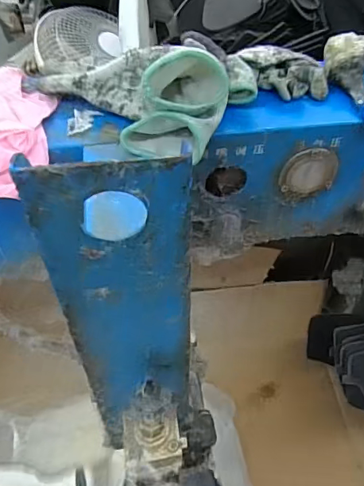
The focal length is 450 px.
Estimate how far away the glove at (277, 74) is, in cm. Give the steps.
Edge pixels: (229, 75), (324, 71)
True size ≈ 8.8 cm
Apparent size = √((324 - 229)² + (75 - 71)²) = 95 px
Distance from the camera = focal length · true size / apparent size = 450 · 8.8 / 95 = 41.7 cm
